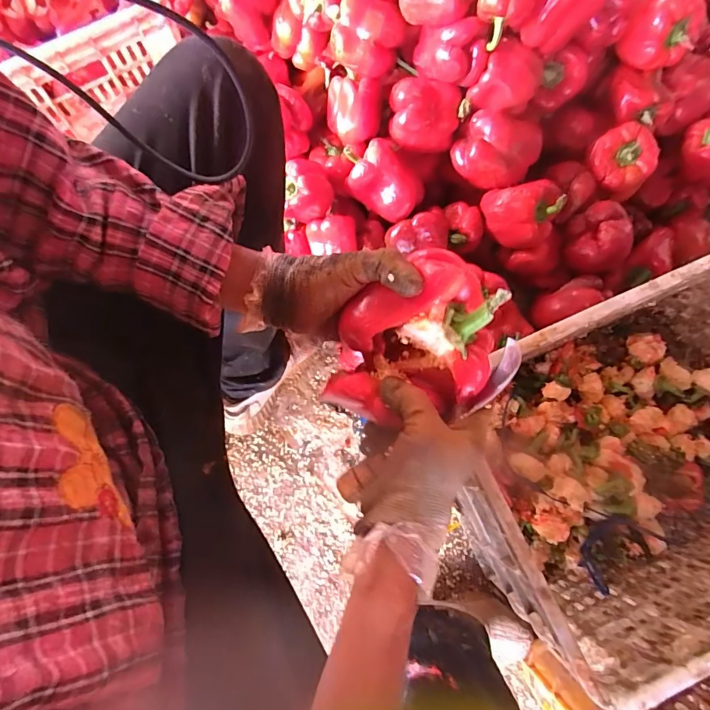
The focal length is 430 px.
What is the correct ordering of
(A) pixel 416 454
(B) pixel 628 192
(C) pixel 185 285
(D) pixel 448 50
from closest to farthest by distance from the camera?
1. (A) pixel 416 454
2. (C) pixel 185 285
3. (D) pixel 448 50
4. (B) pixel 628 192

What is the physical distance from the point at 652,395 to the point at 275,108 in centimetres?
69.8

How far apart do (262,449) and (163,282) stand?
489mm

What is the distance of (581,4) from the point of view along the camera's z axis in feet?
1.771

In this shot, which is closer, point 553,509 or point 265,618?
point 265,618

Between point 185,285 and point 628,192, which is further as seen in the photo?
point 628,192

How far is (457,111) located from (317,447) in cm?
57.0

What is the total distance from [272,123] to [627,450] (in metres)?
0.662

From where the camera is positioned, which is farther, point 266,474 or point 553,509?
point 266,474

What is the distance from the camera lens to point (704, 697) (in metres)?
0.436

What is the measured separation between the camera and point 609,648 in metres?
0.477

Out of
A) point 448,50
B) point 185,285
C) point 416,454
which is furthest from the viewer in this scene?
point 448,50

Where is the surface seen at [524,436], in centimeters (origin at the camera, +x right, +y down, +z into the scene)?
(26.2, 12.6, 67.1)

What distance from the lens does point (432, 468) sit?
28.2 centimetres

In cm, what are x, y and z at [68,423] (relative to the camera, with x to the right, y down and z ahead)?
(-15.0, 3.6, 22.7)

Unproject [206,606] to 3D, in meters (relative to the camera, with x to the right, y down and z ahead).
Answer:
(-0.103, 0.175, 0.303)

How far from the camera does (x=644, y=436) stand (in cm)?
67.3

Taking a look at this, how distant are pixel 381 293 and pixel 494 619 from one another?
1.921ft

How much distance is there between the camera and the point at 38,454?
20.0 centimetres

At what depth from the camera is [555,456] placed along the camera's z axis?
2.148 ft

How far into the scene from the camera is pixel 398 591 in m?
0.258

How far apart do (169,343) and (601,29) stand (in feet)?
2.287

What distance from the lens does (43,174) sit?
0.935ft
